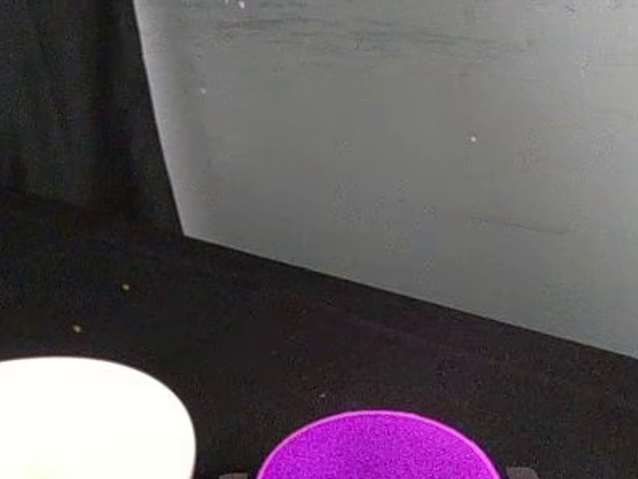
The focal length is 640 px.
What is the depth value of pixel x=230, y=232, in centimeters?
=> That's 97.3 cm.
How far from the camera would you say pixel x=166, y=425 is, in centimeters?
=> 21.2 cm from the camera.
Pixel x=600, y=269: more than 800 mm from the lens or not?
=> Nope
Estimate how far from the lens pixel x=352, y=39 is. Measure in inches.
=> It's roughly 29.0 in from the lens.
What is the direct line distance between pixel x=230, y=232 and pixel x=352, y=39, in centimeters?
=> Approximately 36.7 cm.
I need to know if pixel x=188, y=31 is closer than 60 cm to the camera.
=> Nope
